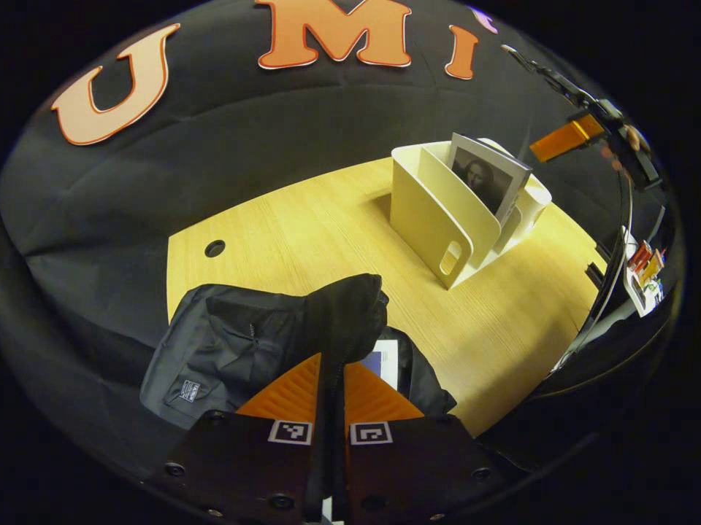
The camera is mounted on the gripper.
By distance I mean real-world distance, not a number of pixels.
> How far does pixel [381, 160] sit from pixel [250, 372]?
74.2 centimetres
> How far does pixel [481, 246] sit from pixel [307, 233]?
37.2 centimetres
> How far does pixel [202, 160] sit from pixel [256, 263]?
31.1 centimetres
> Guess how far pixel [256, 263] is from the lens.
47.2 centimetres
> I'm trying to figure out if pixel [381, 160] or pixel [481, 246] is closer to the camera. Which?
pixel [481, 246]
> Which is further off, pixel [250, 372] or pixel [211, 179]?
pixel [211, 179]
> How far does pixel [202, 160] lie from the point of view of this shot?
40.9 centimetres
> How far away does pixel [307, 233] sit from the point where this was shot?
51.7 centimetres
